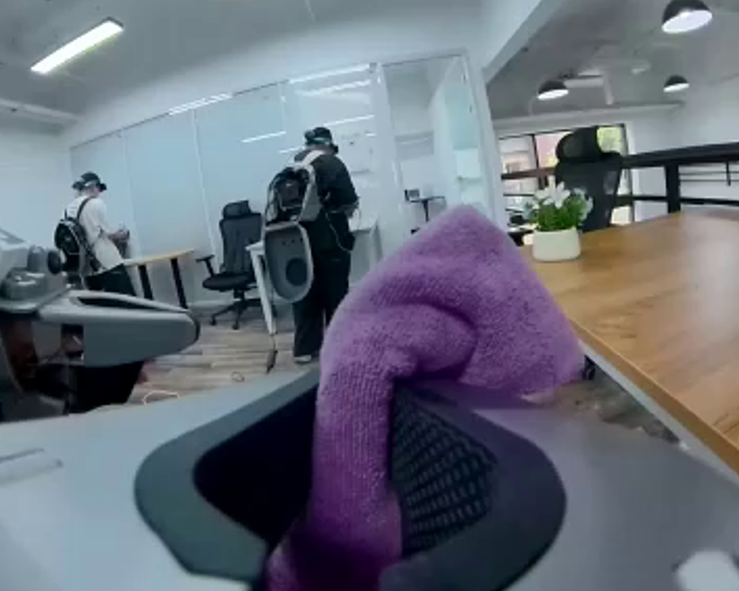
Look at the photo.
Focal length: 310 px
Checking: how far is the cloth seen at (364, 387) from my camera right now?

About 9.7 cm

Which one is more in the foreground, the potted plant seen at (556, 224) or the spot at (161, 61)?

The potted plant seen at (556, 224)

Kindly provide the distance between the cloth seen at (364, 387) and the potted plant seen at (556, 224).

About 83.1 cm

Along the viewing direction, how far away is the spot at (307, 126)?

About 293.1 cm

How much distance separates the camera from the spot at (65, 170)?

About 303.1 cm

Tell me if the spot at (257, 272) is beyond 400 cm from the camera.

No

